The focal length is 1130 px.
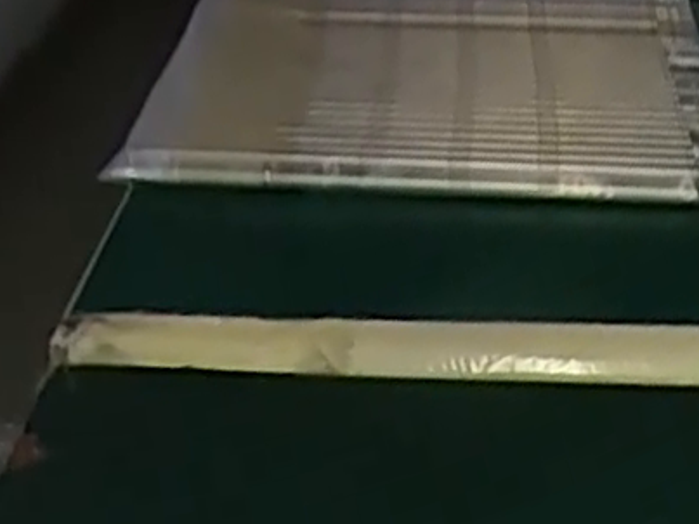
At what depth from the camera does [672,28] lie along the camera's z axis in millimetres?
550

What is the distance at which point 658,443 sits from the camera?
0.36 metres

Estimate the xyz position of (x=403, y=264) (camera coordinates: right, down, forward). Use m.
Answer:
(0.023, 0.001, 0.476)

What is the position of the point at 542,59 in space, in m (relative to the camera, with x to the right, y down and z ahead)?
(0.093, -0.097, 0.539)

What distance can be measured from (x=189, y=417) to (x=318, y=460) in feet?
0.14

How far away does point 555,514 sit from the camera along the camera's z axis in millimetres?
381

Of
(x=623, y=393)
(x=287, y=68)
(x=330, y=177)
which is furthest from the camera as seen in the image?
(x=287, y=68)

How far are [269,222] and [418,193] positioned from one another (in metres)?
0.06

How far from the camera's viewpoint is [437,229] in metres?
0.46

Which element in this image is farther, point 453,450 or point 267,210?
point 267,210

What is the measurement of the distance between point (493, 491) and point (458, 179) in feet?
0.42

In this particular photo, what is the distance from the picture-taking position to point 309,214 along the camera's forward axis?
454 millimetres

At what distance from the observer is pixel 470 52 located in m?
0.53

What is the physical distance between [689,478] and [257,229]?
197 mm

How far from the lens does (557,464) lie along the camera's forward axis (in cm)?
37.2

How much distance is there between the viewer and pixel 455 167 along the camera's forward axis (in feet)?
1.45

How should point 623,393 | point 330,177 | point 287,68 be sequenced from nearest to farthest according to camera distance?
1. point 623,393
2. point 330,177
3. point 287,68

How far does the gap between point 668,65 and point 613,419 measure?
229 millimetres

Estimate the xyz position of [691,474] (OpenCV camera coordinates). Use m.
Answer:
(0.113, 0.071, 0.366)

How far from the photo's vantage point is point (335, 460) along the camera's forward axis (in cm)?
37.4

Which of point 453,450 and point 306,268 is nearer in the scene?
point 453,450

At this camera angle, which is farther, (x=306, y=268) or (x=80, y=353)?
(x=306, y=268)
